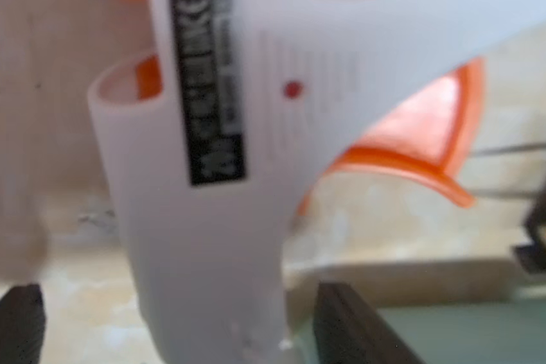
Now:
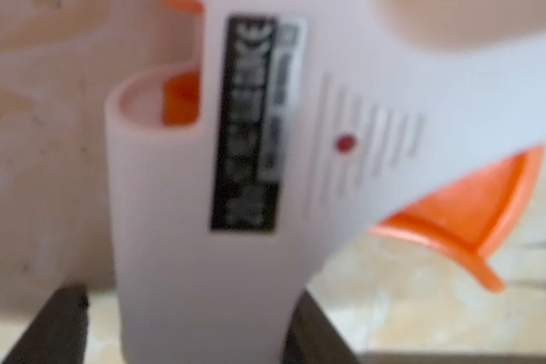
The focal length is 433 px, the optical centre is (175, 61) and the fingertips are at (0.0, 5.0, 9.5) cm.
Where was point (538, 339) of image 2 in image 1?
[491, 245]
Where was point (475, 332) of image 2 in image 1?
[431, 243]
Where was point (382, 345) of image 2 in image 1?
[344, 259]
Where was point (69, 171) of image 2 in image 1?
[26, 109]
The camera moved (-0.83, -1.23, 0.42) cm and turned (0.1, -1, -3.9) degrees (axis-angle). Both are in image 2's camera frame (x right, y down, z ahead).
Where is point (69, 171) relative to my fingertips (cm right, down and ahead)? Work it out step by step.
In image 1: (26, 109)
Lens distortion: small
With the camera's turn undone = (26, 109) rotated by (-0.1, 1, 3.9) degrees = (31, 100)
Disparity in y = 100 - 171 = -71 px
Pixels from centre = 100 - 61 = 39 px
Depth = (focal length · move down - pixels from centre · move ahead) / disparity = (433 · (-1.23) - 39 · 0.42) / (-71) = (-532.59 - 16.38) / (-71) = -548.97 / (-71) = 7.7 cm
Right of the camera ≈ -1.9 cm
Down from the camera ≈ 1.8 cm
From the fingertips = (right, down, depth) - fingertips = (-1.9, 1.8, 7.7) - (0.0, 5.0, 9.5) = (-1.9, -3.2, -1.8) cm
Between the fingers? no
